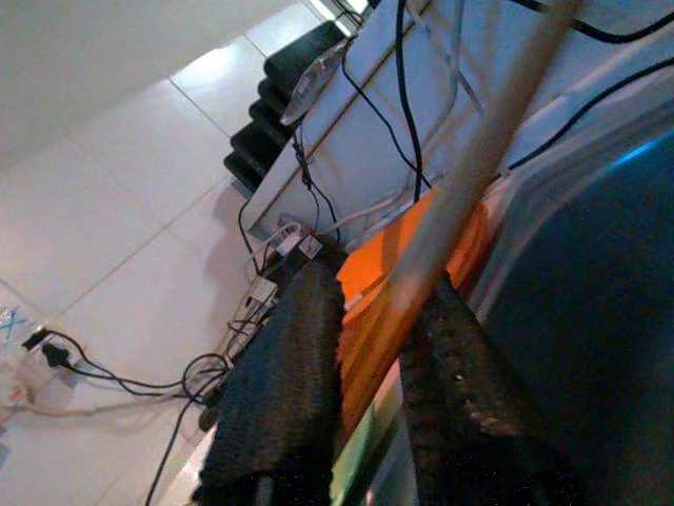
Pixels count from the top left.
<question>I need the actual distance from the surface at [491, 66] to the surface at [217, 110], not the on-screen one. In inches, please. Round it.</question>
<answer>30 in</answer>
<question>Identify whichever of the surface at [631, 78] and the surface at [205, 388] lies farther from the camera.</question>
<answer>the surface at [205, 388]</answer>
<question>Depth ordering question: the surface at [217, 110] in front of the surface at [42, 377] relative to the camera? Reply YES or NO.</question>
<answer>NO</answer>
<question>Please verify whether the lens is less than 75 in from the surface at [63, 299]. Reply YES or NO.</question>
<answer>YES</answer>
<question>Not the pixel distance, the real one: how far is the surface at [631, 78] from the surface at [552, 104] in inches? Round it.</question>
<answer>3 in</answer>
<question>depth from camera for the surface at [491, 66]
In inches, please. Round it.</question>
<answer>17 in</answer>
